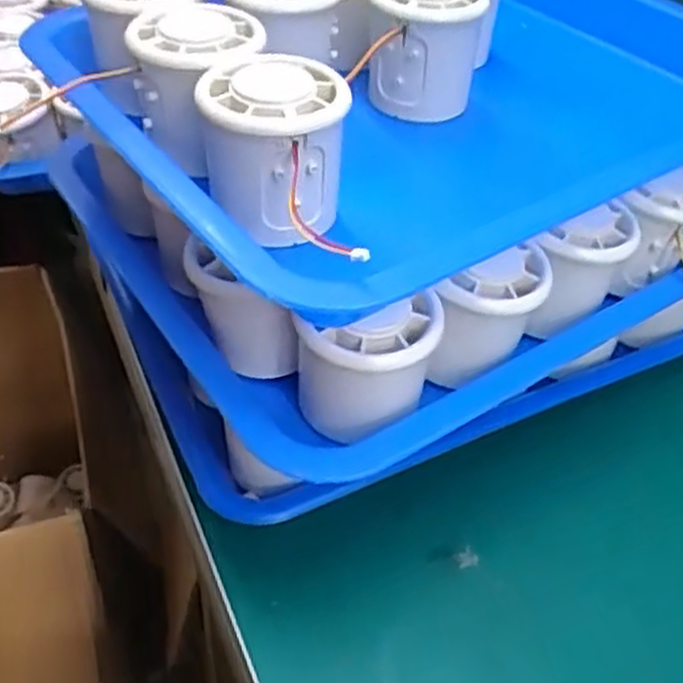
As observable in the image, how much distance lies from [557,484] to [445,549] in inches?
2.67

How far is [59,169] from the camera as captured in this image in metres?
0.415

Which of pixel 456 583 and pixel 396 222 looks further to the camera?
pixel 396 222

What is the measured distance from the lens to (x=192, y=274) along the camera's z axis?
0.320m

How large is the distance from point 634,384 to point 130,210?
0.277 meters

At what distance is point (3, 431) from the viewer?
105.6 centimetres

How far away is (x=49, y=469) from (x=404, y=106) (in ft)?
2.987

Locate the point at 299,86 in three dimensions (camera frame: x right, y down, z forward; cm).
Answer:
(-1.6, -9.6, 29.7)

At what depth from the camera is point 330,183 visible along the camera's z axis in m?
0.311

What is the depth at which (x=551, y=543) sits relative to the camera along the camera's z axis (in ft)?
1.231

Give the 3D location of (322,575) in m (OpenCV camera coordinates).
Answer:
(-0.008, 0.100, 0.344)

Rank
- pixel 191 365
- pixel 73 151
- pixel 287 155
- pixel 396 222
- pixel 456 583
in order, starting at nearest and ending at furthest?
pixel 287 155
pixel 191 365
pixel 456 583
pixel 73 151
pixel 396 222

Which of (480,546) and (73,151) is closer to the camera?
(480,546)

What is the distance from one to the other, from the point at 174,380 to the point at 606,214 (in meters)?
0.227

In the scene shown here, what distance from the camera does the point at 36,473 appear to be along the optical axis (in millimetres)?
1134

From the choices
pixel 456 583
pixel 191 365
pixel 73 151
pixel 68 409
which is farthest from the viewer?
pixel 68 409

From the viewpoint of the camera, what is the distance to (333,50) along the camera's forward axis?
0.401 m

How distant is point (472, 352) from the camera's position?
1.108ft

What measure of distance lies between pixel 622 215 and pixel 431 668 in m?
0.214

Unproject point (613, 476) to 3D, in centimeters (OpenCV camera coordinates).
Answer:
(13.5, 6.7, 39.6)

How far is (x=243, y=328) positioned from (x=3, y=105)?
0.300 m

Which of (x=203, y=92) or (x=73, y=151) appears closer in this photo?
(x=203, y=92)

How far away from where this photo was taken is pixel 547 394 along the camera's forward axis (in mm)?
401
